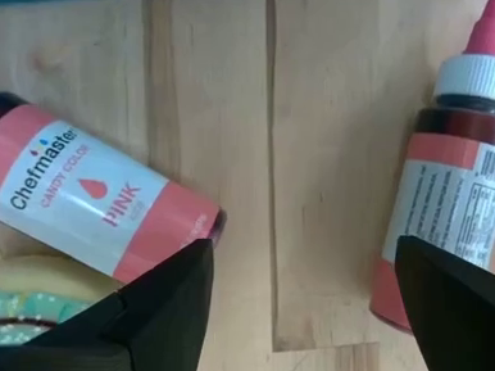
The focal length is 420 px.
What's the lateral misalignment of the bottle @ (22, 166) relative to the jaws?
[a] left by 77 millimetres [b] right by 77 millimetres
[a] left by 77 millimetres
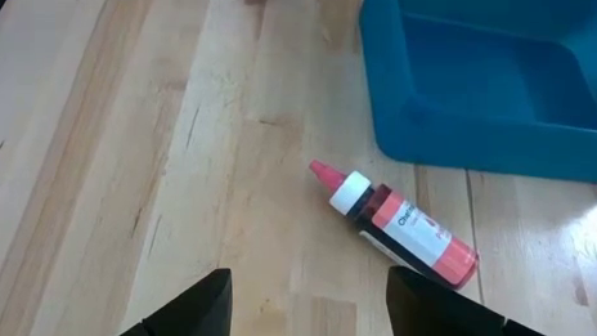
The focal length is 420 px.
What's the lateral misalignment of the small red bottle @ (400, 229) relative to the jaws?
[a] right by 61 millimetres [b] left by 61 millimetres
[a] right by 61 millimetres
